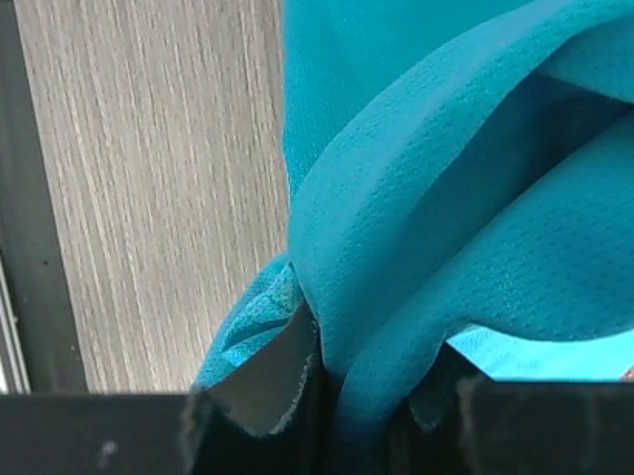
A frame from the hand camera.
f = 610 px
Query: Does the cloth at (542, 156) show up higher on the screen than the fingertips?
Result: yes
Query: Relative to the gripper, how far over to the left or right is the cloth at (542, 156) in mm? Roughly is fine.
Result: right 34 mm
